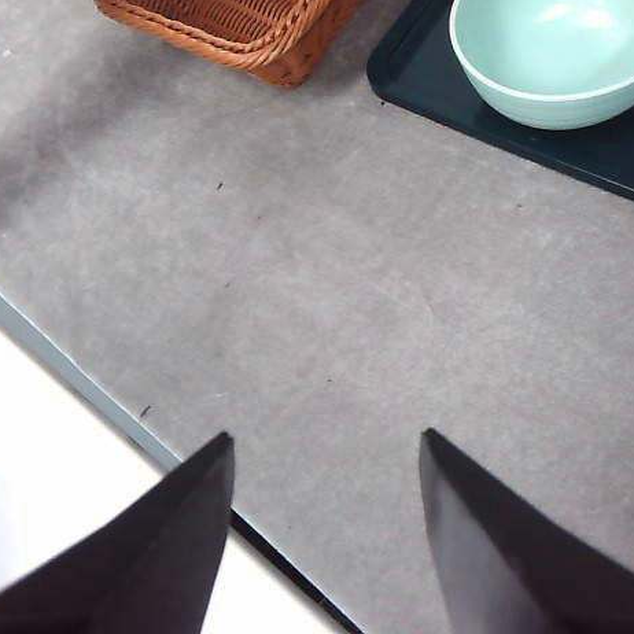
How far apart are the jaw tips and the basket at pixel x=201, y=15, in cm?
=> 44.5cm
How far apart are the jaw tips and the teal bowl at pixel x=561, y=51, in cm?
=> 33.3cm
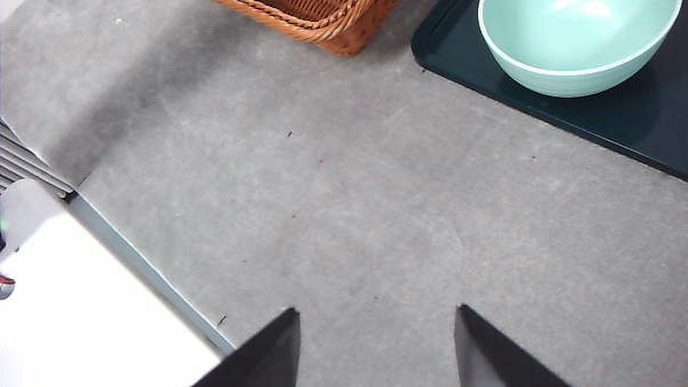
How far apart are the jaw tips and the dark tray at pixel x=667, y=117, in cm?
=> 29.2cm
How far apart are the jaw tips and the teal bowl at pixel x=576, y=12, in cm?
=> 34.0cm
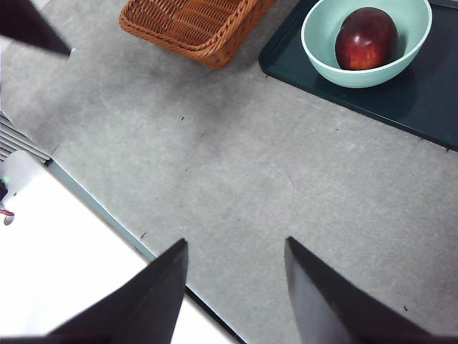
How far apart are the jaw tips and the teal bowl at pixel x=411, y=14, in cm?
=> 32.5cm
How far apart are the jaw tips and the basket at pixel x=205, y=31, in cm?
=> 41.2cm
